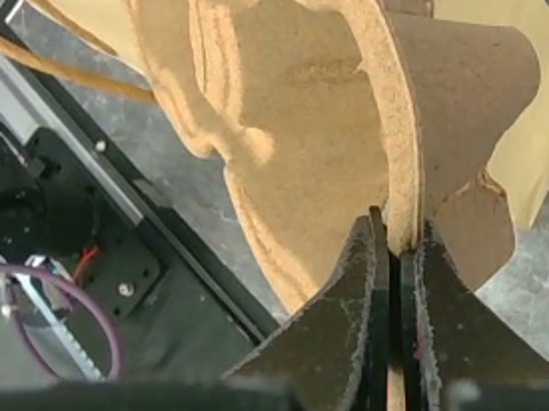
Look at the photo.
[request] What's the front-to-back distance from the surface at 422,208 to the surface at 128,322, relative to the camera?
Options: 87.1 centimeters | 55.0 centimeters
[reply] 55.0 centimeters
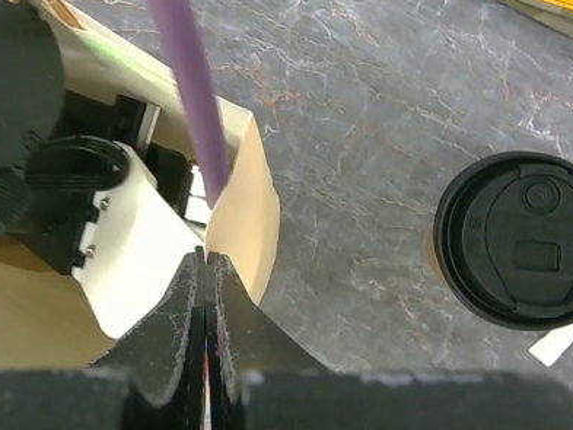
[request] What's the front-to-back distance from the surface at 130,362 to the surface at 196,302, relative to the camera?
Options: 2.9 centimeters | 1.5 centimeters
[reply] 2.9 centimeters
